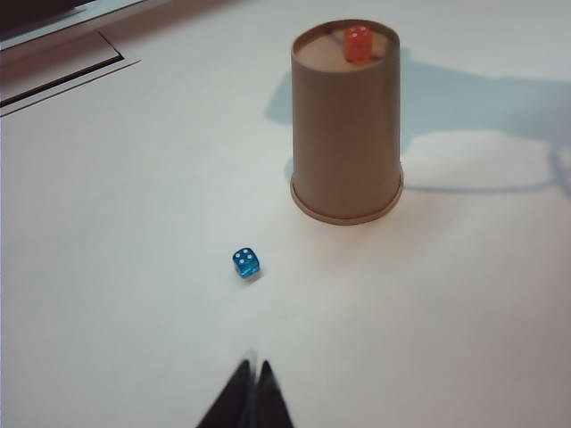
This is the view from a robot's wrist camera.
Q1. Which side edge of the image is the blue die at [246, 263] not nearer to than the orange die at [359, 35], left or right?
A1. right

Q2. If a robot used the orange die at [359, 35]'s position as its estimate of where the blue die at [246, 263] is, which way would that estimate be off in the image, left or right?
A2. right

